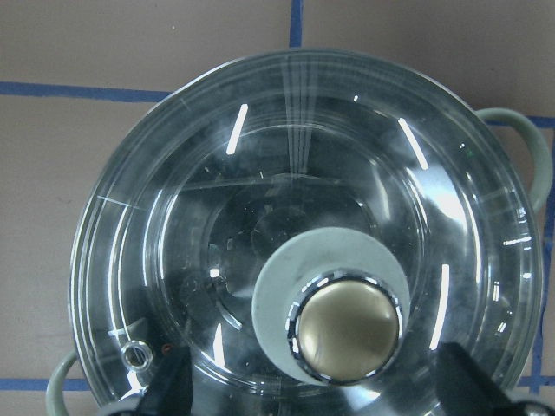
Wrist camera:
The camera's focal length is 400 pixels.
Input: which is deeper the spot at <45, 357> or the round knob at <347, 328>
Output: spot at <45, 357>
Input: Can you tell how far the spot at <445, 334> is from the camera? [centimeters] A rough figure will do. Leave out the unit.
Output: 23
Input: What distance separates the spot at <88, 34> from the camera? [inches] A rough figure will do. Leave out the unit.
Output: 12
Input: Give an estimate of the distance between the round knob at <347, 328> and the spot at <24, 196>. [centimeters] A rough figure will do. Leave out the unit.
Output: 29
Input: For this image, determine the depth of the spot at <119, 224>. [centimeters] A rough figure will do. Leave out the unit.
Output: 20
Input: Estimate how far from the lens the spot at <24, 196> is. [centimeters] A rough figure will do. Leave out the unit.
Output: 31
